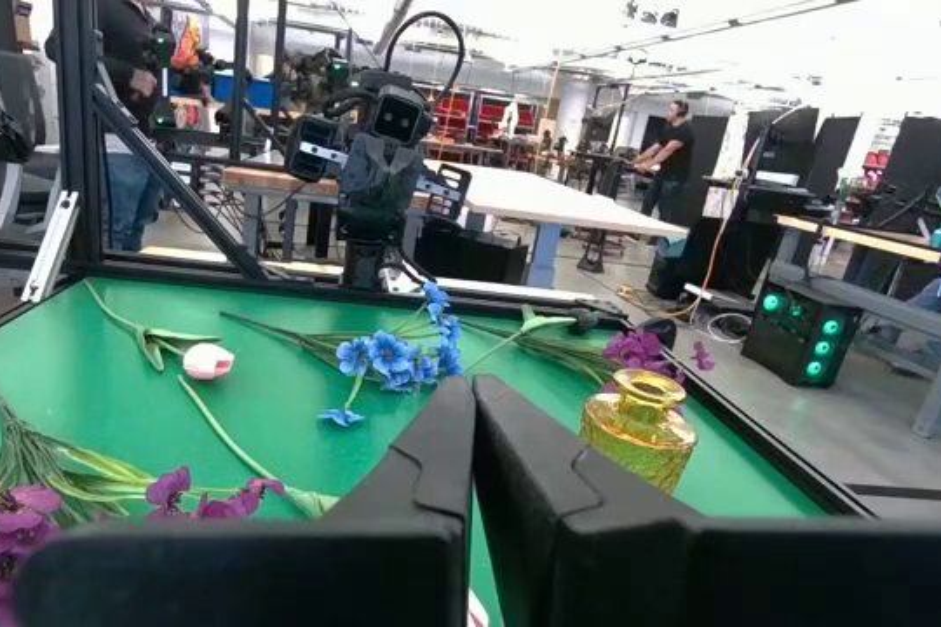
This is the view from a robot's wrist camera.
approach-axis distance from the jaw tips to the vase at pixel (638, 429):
0.209 meters.
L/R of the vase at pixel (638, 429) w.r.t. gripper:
Right.
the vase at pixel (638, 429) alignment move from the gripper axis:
0.136 meters to the right; 0.140 meters down.
